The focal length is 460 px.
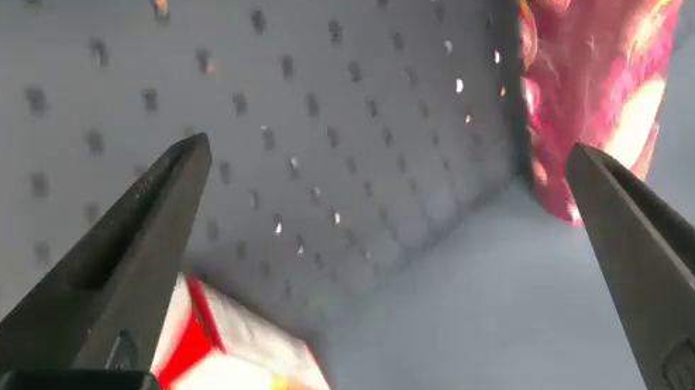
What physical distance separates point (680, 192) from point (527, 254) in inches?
4.18

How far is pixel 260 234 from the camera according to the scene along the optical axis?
0.783 ft

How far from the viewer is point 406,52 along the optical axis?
216mm

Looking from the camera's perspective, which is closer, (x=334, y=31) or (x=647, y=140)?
(x=334, y=31)

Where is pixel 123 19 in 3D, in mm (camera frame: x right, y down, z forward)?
(-70, -55, 143)

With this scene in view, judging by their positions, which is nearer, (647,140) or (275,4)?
(275,4)

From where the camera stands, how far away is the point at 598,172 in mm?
108

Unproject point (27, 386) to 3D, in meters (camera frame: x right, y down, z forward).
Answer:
(-0.043, 0.026, 0.062)

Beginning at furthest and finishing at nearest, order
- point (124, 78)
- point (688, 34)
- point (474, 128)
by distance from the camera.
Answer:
point (688, 34)
point (474, 128)
point (124, 78)

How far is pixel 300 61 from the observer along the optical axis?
0.619 ft

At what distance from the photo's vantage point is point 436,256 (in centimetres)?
32.5

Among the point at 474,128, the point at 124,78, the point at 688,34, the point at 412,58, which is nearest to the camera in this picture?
the point at 124,78

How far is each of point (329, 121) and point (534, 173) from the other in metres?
0.139

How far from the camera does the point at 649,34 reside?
0.178 metres

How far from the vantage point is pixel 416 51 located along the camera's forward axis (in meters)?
0.219

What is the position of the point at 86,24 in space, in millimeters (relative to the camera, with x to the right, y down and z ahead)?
(-79, -52, 138)

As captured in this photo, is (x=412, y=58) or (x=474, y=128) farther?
(x=474, y=128)

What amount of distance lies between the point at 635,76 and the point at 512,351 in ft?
0.551

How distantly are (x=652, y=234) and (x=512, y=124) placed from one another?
227 mm

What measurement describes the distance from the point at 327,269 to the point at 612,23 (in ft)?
0.644

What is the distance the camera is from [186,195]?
112 millimetres

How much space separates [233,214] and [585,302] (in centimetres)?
21.3

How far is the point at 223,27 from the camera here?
163 millimetres
